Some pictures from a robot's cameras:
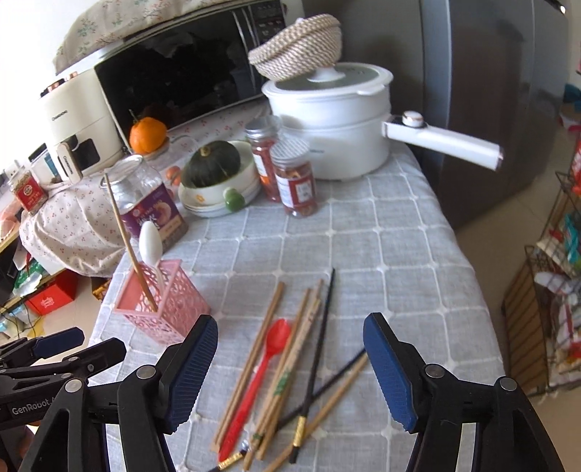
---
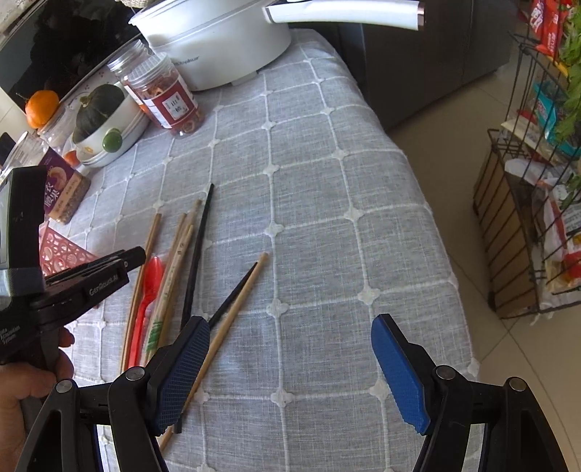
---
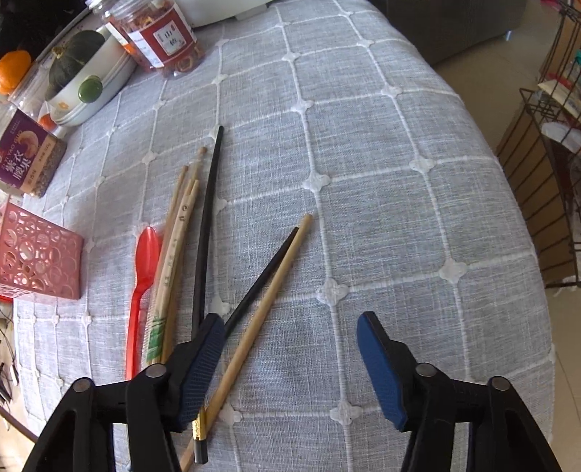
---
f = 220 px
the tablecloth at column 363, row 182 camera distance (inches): 6
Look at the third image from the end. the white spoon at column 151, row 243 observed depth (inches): 11
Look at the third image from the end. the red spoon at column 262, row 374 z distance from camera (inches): 11
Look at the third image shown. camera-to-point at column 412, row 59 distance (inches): 7
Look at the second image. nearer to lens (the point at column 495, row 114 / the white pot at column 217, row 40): white pot at column 217, row 40
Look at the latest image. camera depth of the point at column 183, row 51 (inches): 8
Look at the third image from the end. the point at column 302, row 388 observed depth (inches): 10
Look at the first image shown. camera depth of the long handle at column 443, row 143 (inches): 14
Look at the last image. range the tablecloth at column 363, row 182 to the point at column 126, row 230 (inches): 8
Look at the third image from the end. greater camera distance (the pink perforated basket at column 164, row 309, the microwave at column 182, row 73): microwave
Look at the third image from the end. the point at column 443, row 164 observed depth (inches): 20
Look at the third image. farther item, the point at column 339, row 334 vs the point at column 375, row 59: point at column 375, row 59
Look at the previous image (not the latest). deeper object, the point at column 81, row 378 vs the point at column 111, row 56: point at column 111, row 56
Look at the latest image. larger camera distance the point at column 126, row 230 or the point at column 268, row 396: point at column 126, row 230
